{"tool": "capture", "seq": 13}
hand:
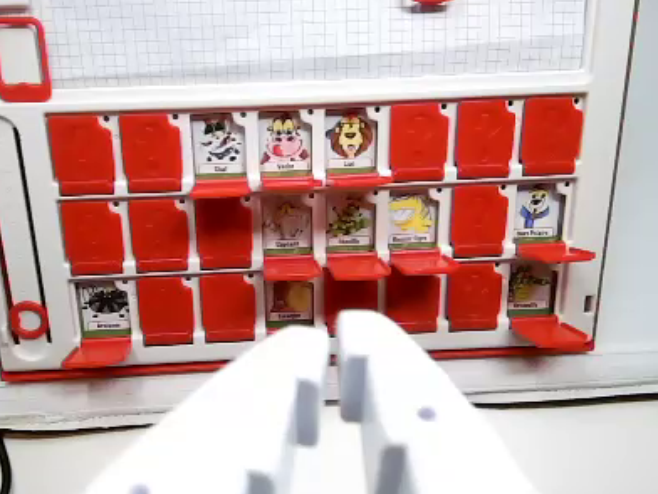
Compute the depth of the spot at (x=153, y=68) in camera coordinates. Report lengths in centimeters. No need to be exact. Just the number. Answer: 26
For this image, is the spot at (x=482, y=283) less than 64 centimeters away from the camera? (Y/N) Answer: Y
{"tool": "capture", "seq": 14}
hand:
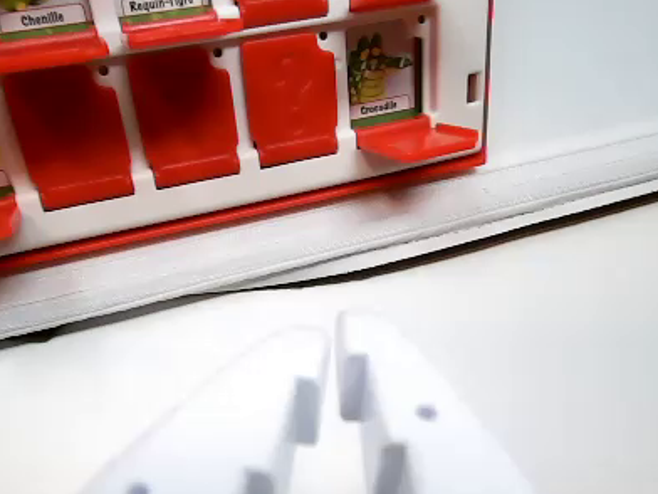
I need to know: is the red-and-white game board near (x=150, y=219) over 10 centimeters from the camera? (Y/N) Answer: Y
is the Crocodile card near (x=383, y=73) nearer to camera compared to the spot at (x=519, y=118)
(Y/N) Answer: Y
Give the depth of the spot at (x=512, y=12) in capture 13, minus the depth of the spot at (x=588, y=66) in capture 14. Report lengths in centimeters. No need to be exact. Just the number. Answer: 6
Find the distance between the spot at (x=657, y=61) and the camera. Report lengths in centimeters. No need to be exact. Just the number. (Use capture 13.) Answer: 42
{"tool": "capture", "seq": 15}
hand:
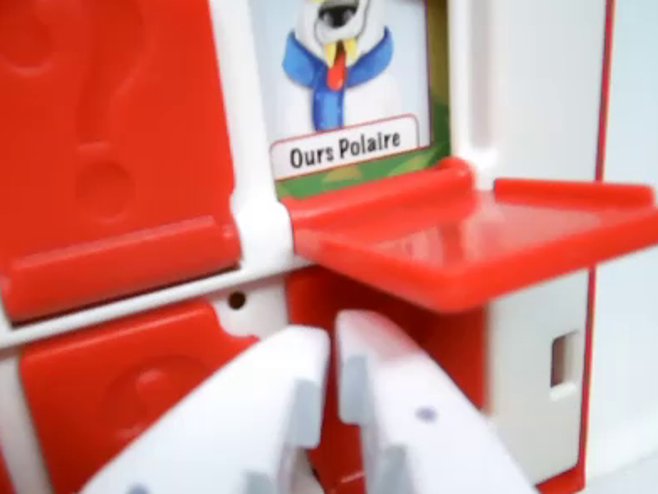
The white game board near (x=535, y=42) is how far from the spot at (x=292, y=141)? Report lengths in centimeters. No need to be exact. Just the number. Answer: 3
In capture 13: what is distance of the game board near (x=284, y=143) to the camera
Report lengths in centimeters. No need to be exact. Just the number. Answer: 28
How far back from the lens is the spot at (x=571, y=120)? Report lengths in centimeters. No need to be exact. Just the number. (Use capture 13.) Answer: 30
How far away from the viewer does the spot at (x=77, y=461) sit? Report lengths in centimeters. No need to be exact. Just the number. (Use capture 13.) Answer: 28
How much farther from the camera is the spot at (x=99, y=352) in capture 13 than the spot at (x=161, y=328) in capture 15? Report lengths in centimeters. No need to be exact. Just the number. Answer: 22
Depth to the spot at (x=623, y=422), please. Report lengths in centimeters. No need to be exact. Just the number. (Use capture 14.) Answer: 20
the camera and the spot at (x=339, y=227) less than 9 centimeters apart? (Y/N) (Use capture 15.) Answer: Y
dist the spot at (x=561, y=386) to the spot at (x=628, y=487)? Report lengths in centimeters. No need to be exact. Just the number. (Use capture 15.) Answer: 3
